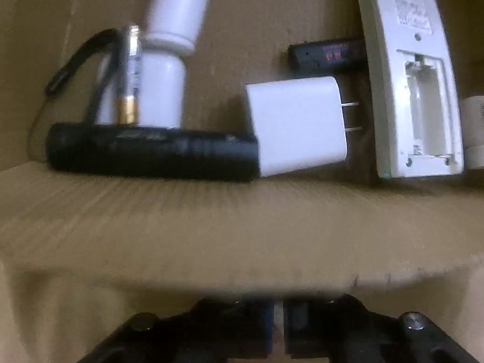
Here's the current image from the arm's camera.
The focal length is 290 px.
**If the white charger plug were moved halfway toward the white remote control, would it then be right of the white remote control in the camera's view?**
no

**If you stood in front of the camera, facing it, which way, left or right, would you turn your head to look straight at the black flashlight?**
right

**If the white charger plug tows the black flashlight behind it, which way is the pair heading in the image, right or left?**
right

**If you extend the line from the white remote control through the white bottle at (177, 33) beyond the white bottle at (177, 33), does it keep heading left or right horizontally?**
left

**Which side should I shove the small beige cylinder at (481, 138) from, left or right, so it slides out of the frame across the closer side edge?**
left

